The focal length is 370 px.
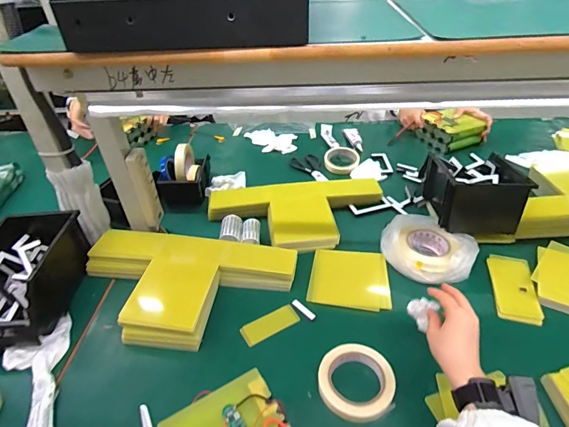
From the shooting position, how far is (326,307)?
671 millimetres

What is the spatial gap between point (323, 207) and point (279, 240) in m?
0.14

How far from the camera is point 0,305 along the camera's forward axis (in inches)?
25.26

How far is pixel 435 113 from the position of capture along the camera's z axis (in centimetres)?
112.6

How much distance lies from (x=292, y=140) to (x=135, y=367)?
31.82 inches

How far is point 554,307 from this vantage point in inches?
25.62

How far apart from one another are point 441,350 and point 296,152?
76.7 centimetres

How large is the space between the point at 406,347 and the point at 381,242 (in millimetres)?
240

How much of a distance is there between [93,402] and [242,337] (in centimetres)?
24.2

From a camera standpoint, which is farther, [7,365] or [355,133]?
[355,133]

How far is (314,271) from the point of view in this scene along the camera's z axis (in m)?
0.74

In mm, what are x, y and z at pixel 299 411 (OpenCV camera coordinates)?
(22, 287, 531)

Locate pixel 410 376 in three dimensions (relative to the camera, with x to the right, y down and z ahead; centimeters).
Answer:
(19.4, 25.1, 56.3)

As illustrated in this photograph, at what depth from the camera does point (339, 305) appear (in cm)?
67.6

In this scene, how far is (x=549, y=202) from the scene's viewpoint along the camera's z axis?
0.82m

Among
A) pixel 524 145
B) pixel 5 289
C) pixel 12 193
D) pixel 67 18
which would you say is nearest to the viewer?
pixel 67 18

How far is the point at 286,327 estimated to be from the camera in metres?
0.65

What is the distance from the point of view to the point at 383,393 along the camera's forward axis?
0.53 m

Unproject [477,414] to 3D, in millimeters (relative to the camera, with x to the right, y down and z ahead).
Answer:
(218, 227, 416)

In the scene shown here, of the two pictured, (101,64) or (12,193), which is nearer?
(101,64)

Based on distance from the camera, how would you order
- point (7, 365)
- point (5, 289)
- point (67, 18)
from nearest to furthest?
point (67, 18)
point (7, 365)
point (5, 289)

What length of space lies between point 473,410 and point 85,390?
54.9 cm
